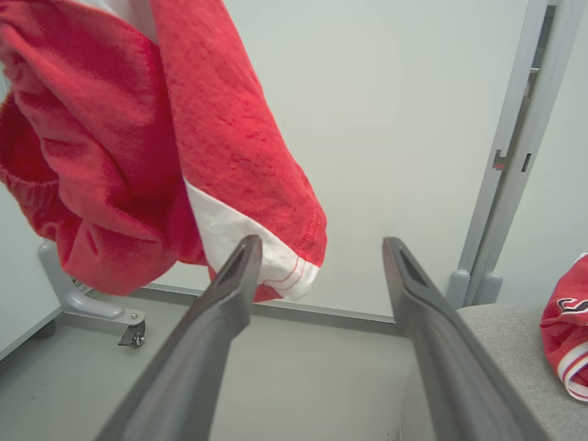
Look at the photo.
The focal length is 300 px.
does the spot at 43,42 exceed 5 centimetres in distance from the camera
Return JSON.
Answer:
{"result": true}
